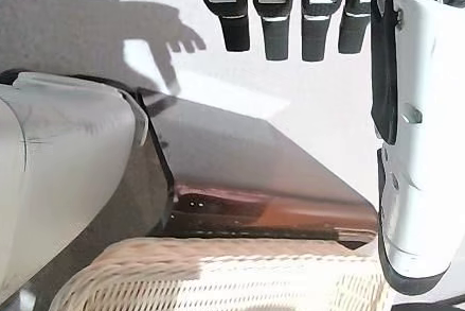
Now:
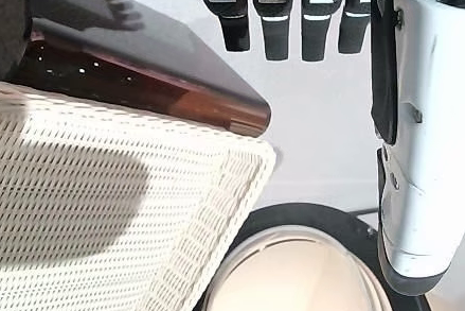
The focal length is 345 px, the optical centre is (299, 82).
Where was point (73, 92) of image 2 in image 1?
[206, 234]
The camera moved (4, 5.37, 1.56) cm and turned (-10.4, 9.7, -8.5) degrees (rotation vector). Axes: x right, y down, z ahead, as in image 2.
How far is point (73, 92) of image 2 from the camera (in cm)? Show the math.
In image 1: (206, 234)
Lens distortion: small
Corrected for the turn = (206, 234) rotated by (10.4, -9.7, 8.5) degrees = (130, 152)
Parallax in y = 152 - 92 = 60 px
Pixels from centre = 152 - 82 = 70 px
Depth = (focal length * move down - pixels from centre * move ahead) / parallax = (345 * 5.37 - 70 * 1.56) / 60 = (1852.65 - 109.2) / 60 = 1743.45 / 60 = 29.1 cm
